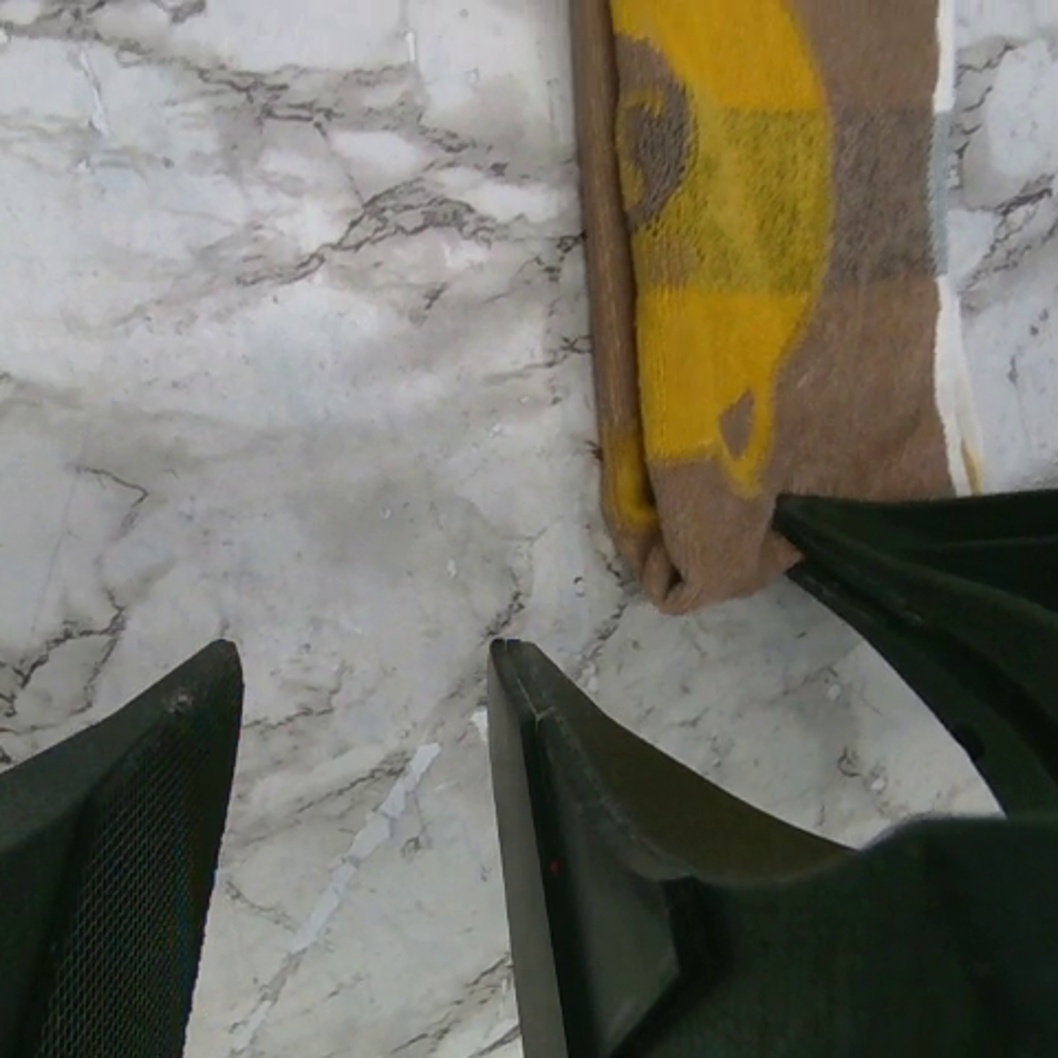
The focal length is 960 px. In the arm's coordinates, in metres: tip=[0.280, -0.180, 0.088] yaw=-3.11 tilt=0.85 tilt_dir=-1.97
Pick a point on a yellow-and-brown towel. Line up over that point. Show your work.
Yellow-and-brown towel: at (761, 104)
Where the gripper would land: (224, 583)
Offset right in the image ≈ 0.137 m
Offset up in the image ≈ 0.119 m
Image right, in the arm's axes = (cos(yaw), sin(yaw)) = (cos(-3.11), sin(-3.11)) = (-1.000, -0.032)
Image up, in the arm's axes = (-sin(yaw), cos(yaw)) = (0.032, -1.000)
Move = offset right × image right + offset up × image up = 0.137 × (-1.000, -0.032) + 0.119 × (0.032, -1.000) = (-0.133, -0.123) m
Goal = tip + move = (0.280, -0.180) + (-0.133, -0.123) = (0.147, -0.303) m
Length of the move = √((-0.133)² + (-0.123)²) = 0.181 m
Already lined up (within 0.02 m)? 0.181 ≥ 0.02, so no
